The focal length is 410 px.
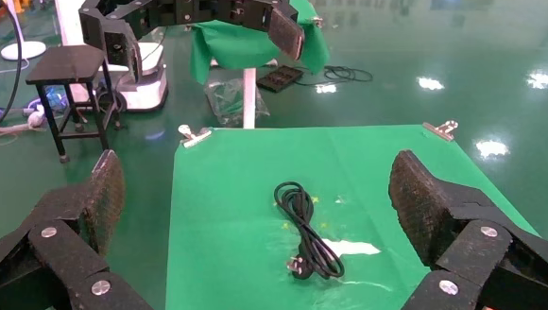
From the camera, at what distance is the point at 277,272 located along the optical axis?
2.050 ft

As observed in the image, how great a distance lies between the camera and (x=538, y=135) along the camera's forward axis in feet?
7.547

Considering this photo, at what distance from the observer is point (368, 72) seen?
291.1cm

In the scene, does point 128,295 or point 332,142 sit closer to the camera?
point 128,295

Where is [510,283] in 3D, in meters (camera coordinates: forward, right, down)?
(0.102, 0.054, 0.029)

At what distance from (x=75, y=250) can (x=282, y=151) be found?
77.9 cm

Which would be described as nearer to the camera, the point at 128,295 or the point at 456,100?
the point at 128,295

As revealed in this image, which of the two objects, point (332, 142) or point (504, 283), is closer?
point (504, 283)

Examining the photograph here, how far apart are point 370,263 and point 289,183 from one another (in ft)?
0.658

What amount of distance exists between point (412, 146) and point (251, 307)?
0.511 meters

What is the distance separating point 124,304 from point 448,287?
0.205ft

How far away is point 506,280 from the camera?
103 mm

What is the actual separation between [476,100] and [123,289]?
2.832 m

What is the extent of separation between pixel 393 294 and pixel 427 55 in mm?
2836

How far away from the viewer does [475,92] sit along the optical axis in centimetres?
268.8

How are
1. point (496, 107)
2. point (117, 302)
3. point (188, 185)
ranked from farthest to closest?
point (496, 107)
point (188, 185)
point (117, 302)

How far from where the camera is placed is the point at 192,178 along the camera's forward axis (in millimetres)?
781

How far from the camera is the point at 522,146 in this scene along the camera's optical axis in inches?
87.19

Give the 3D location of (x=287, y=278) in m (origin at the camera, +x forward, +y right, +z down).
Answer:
(0.618, 0.018, 0.180)

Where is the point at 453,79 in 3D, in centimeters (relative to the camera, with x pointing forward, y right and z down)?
(281.4, 116.1, -49.7)

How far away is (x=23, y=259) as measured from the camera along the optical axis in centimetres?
9.3

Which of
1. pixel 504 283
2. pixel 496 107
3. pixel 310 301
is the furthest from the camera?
pixel 496 107

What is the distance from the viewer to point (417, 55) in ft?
10.231
